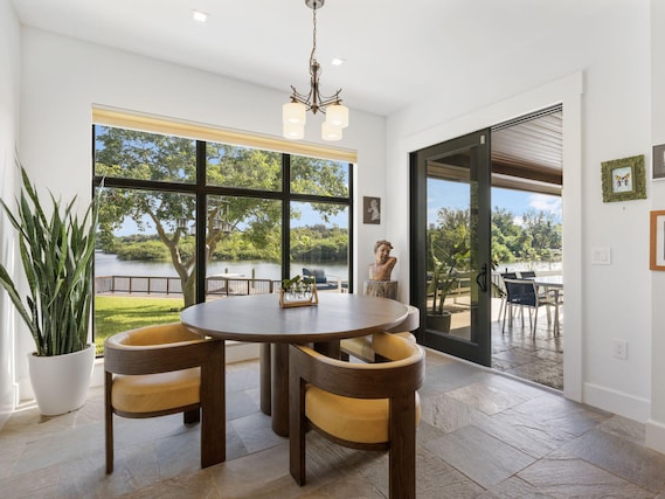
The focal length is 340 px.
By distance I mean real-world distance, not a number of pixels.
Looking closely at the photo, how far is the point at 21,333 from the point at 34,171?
1278 millimetres

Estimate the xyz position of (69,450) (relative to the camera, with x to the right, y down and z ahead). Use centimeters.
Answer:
(-153, 117, 200)

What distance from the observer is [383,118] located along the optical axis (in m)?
4.46

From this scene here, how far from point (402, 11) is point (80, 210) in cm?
299

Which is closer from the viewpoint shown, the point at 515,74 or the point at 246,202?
the point at 515,74

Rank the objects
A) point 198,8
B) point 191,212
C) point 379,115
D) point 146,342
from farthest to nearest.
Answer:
point 379,115, point 191,212, point 198,8, point 146,342

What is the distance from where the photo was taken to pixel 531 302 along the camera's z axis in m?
4.28

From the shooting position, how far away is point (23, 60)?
269cm

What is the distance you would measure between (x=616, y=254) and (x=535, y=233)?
380 cm

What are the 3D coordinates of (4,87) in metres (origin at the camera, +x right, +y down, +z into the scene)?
(-2.22, -1.10, 2.34)

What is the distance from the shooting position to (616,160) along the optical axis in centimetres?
235

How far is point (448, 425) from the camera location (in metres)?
2.23

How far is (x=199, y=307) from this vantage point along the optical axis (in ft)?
7.43

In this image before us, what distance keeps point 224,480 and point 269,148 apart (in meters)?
3.04

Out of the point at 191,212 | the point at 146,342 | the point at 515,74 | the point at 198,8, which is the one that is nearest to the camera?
the point at 146,342

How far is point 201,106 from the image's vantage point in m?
3.33

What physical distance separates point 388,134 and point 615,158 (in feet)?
8.42

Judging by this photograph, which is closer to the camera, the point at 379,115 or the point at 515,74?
the point at 515,74

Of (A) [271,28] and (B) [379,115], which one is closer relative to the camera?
(A) [271,28]

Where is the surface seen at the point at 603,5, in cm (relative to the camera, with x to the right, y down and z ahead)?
(191, -172, 235)

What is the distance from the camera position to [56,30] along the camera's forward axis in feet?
9.03

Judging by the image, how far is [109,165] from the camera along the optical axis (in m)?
3.15

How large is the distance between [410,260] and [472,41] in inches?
90.6
